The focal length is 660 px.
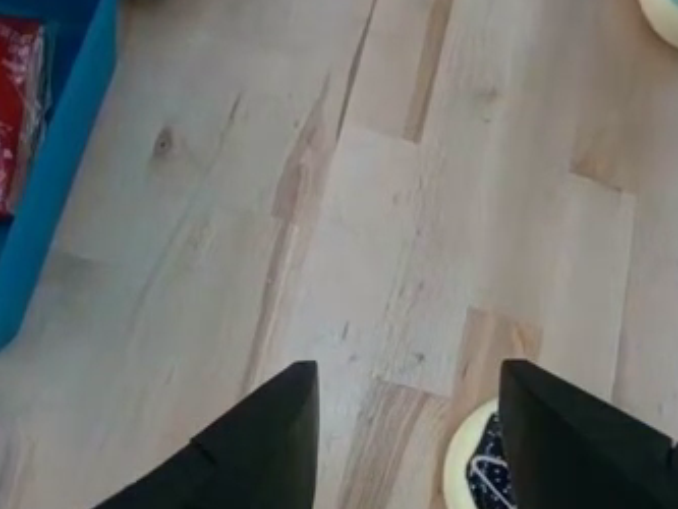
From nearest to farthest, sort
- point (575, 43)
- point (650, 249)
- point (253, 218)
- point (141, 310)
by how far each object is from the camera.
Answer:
1. point (141, 310)
2. point (253, 218)
3. point (650, 249)
4. point (575, 43)

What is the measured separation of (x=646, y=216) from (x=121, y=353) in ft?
0.960

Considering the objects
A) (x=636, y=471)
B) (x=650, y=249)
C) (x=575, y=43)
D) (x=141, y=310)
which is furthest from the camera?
(x=575, y=43)

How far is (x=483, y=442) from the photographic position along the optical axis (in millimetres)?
295

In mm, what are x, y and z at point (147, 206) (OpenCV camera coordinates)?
(-93, -23, 324)

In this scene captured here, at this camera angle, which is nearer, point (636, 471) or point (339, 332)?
point (636, 471)

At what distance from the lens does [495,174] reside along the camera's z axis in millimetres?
363

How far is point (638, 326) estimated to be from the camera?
0.354m

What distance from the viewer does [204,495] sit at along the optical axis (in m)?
0.062

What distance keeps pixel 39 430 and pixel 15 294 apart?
0.208 feet

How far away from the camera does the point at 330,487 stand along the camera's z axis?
304 mm

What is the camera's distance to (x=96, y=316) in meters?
0.306

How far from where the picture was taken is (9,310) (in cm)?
26.9

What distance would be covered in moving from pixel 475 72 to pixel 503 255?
4.30 inches

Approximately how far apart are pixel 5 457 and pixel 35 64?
18.0 cm

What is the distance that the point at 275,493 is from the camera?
71mm

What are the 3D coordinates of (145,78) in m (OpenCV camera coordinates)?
(-0.099, -0.090, 0.342)

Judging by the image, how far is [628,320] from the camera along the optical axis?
13.92 inches

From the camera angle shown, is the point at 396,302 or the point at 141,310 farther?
the point at 396,302

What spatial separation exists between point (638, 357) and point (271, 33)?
26.4 centimetres

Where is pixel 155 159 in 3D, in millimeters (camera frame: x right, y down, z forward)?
(-91, -47, 332)

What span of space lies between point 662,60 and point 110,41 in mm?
323

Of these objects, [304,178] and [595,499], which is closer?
[595,499]
